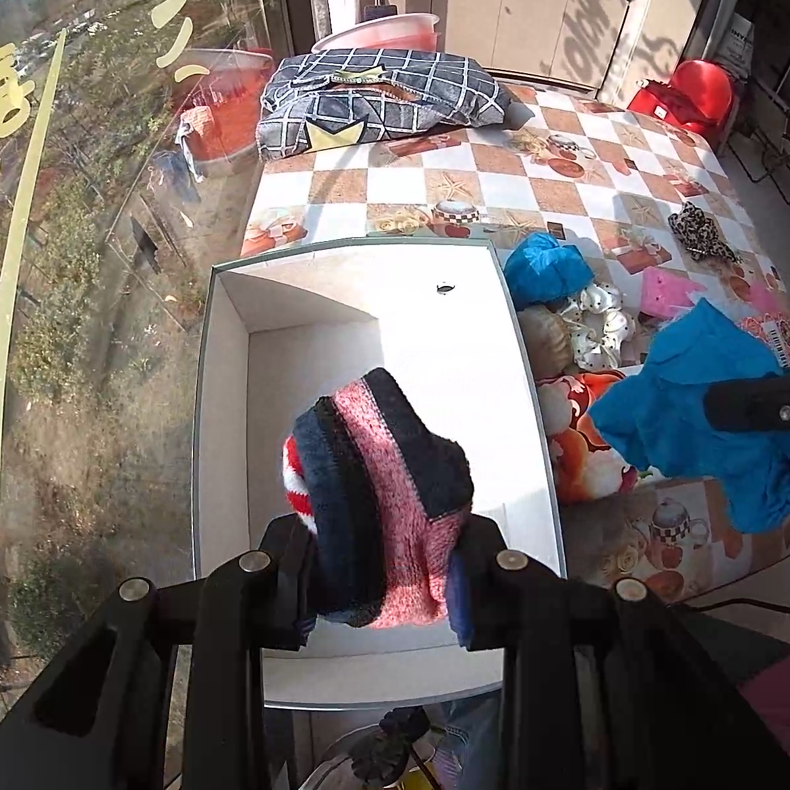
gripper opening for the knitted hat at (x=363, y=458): 4.0 cm
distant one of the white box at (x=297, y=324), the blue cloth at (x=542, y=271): the white box
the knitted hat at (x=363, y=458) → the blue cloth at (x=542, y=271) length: 27.1 cm
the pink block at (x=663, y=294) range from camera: 29.1 cm
